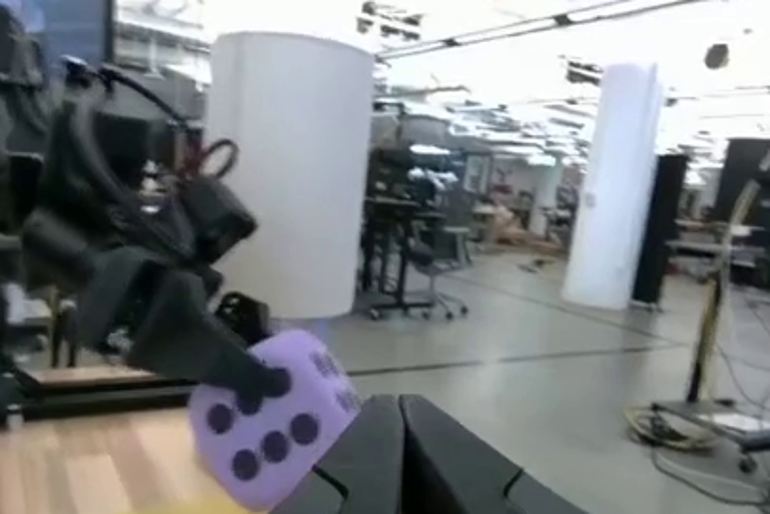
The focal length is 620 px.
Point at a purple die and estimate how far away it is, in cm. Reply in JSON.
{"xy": [265, 446], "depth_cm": 33.7}
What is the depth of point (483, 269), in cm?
655.8
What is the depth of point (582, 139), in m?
6.010
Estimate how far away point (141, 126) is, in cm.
37.5
